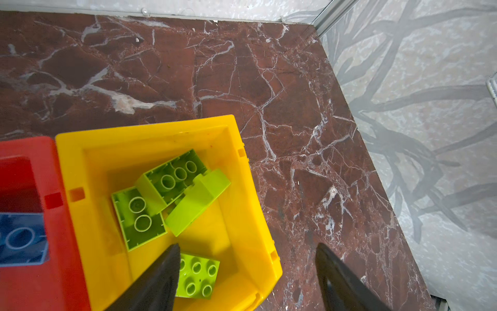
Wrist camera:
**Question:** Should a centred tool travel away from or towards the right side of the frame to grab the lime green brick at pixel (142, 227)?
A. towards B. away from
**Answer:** B. away from

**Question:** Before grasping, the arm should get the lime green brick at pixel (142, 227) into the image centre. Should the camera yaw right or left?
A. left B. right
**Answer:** A. left

